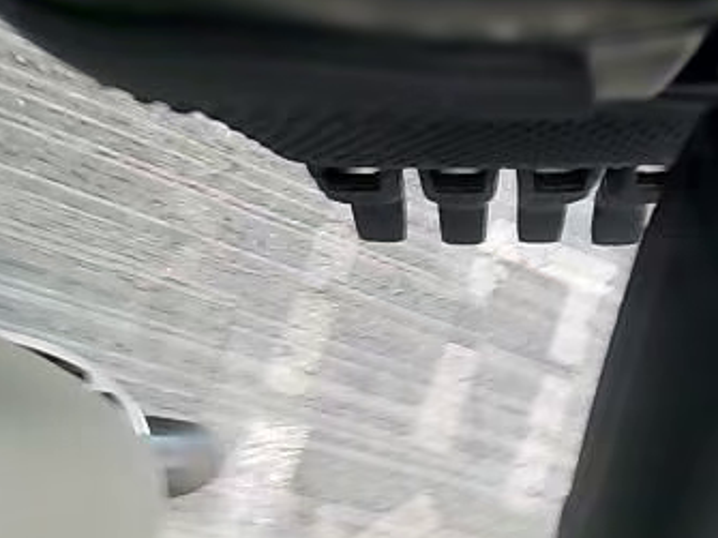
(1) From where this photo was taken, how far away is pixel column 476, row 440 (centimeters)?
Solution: 64 cm
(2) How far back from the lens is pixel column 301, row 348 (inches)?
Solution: 24 in
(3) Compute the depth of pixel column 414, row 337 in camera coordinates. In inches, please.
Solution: 25 in
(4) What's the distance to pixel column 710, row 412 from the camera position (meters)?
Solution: 0.04 m
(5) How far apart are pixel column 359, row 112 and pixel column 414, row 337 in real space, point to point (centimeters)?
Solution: 58 cm
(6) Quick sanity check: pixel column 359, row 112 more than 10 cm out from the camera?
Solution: no
